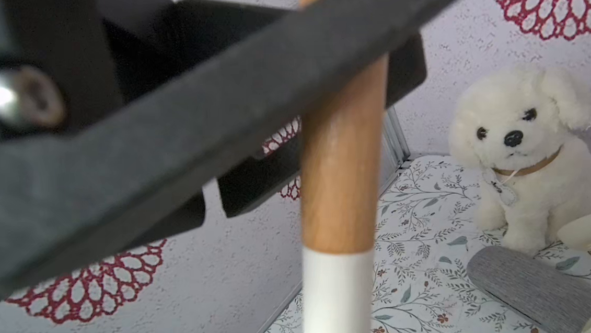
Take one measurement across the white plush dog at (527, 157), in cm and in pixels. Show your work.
Real span ≈ 22.5 cm
Edge pixels: (510, 69), (545, 246)
Span in the image = √((545 - 510)² + (246 - 69)²) = 180 px
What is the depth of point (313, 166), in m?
0.062
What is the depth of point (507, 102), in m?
0.392
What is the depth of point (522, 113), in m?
0.388
